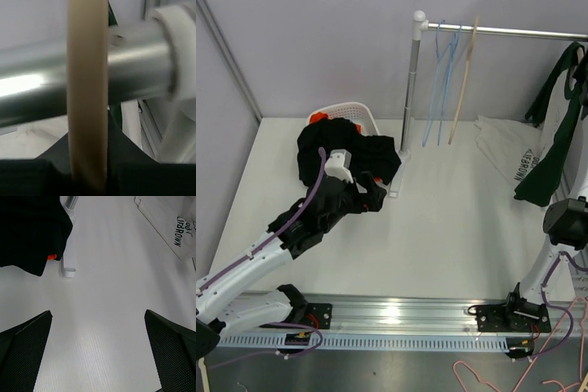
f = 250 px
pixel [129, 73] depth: 2.7 in
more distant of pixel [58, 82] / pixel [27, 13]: pixel [27, 13]
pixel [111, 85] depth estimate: 2.8 in
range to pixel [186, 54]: 2.5 in
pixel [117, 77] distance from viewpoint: 2.7 in
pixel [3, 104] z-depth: 2.7 in
